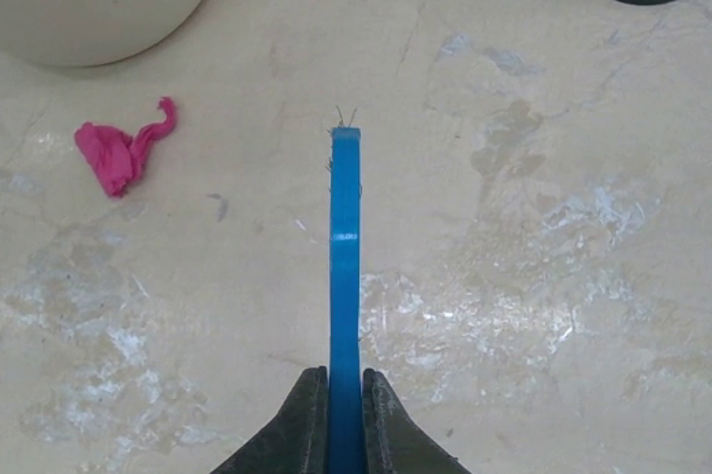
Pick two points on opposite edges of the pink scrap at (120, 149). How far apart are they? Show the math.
Physical span ~ 6.5 cm
Edge pixels: (91, 167), (176, 116)
Span in pixels = sqrt((176 - 91)**2 + (167 - 116)**2) = 99 px
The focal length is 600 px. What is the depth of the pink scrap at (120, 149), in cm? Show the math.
Depth = focal length * physical span / span in pixels = 600 * 6.5 / 99 = 39.4 cm
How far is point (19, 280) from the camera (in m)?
0.397
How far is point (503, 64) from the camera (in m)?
0.399
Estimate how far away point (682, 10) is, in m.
0.398
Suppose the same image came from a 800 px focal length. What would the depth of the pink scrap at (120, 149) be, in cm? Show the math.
Depth = focal length * physical span / span in pixels = 800 * 6.5 / 99 = 52.5 cm
